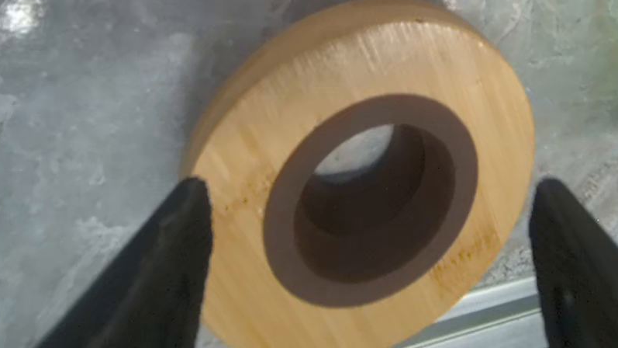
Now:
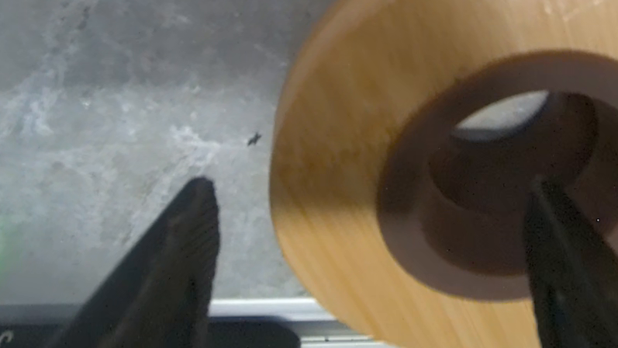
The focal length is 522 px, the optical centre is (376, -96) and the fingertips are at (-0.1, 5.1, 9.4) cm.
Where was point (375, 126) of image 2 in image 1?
[258, 175]
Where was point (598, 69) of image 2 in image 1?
[412, 105]
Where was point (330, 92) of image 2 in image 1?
[222, 154]
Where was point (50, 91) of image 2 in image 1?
out of view
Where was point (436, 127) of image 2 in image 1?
[304, 168]
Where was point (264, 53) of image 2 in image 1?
[161, 138]
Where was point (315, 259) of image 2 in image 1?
[217, 300]
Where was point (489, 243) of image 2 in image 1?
[354, 258]
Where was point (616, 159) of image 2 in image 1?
[438, 173]
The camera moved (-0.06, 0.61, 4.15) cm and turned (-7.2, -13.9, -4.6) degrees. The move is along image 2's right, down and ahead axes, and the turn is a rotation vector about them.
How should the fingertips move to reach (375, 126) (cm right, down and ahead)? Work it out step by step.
In image 1: (258, 175)
Lens distortion: small, but non-square pixels can throw off triangulation
Depth by eye ≈ 9.1 cm
Right of the camera ≈ 0.0 cm
Down from the camera ≈ 3.6 cm
Offset = (right, down, depth) − fingertips = (0.0, 3.6, 9.1) − (-0.1, 5.1, 9.4) = (0.1, -1.5, -0.3) cm
Between the fingers? maybe
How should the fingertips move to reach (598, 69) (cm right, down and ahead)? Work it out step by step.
In image 1: (412, 105)
Lens distortion: small
With the camera's turn undone = (412, 105) rotated by (7.2, 13.9, 4.6) degrees = (526, 47)
Disparity in x = 526 − 598 = -72 px
Pixels from centre = 526 − 376 = 150 px
Depth = (focal length × move right − pixels from centre × move ahead) ÷ disparity = (522 × (-0.06) − 150 × 4.15) ÷ (-72) = (-31.32 − 622.5) ÷ (-72) = -653.82 ÷ (-72) = 9.1 cm
Right of the camera ≈ 3.9 cm
Down from the camera ≈ 2.7 cm
Offset = (right, down, depth) − fingertips = (3.9, 2.7, 9.1) − (-0.1, 5.1, 9.4) = (4.0, -2.4, -0.3) cm
Between the fingers? no
